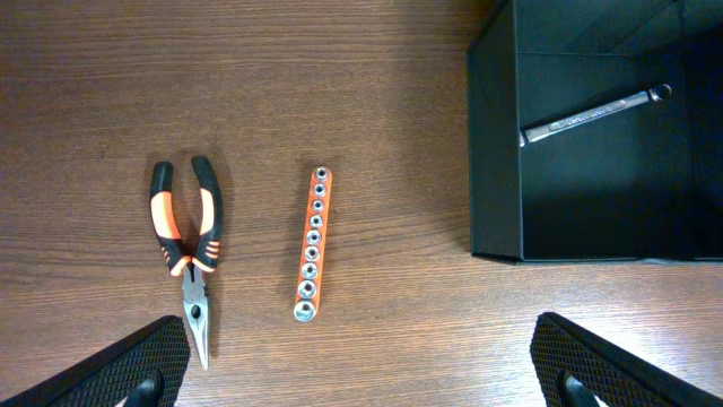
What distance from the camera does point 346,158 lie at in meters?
0.310

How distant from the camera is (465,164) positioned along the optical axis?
1.030 ft

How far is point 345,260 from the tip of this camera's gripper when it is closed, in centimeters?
20.9

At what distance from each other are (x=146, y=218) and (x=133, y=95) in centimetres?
10.5

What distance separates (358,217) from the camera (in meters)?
0.306

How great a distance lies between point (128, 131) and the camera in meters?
0.305

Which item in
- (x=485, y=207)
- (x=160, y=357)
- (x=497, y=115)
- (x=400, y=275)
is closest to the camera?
(x=160, y=357)

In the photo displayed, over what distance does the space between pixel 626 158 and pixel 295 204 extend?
0.952ft

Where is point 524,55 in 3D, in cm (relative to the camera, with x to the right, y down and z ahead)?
(14.3, -13.1, 32.2)

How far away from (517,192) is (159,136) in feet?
0.926

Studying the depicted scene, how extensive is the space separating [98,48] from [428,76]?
0.284m

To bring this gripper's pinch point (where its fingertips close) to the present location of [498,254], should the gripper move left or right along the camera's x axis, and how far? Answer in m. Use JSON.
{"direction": "right", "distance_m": 0.097}

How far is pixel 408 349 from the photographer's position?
11.77 inches

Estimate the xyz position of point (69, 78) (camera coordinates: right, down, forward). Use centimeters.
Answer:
(-24.8, -10.6, 30.7)

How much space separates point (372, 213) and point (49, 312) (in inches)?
10.66

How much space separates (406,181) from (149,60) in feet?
0.794

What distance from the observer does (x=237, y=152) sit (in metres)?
0.307

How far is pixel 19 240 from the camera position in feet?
0.964

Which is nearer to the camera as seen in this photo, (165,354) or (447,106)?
(165,354)

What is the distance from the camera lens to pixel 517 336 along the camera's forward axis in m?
0.304

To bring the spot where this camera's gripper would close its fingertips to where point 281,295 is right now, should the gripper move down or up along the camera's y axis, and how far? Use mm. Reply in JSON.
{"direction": "down", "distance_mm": 41}

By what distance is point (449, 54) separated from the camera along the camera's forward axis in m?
0.322

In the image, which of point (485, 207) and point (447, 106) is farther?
point (447, 106)

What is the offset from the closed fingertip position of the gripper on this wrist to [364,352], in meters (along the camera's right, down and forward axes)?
(0.003, 0.086, 0.202)

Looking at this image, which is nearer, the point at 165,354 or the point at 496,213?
the point at 165,354

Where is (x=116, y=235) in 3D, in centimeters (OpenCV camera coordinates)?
(-20.0, 2.6, 29.7)

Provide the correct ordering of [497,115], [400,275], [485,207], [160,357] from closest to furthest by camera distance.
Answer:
[160,357], [497,115], [485,207], [400,275]
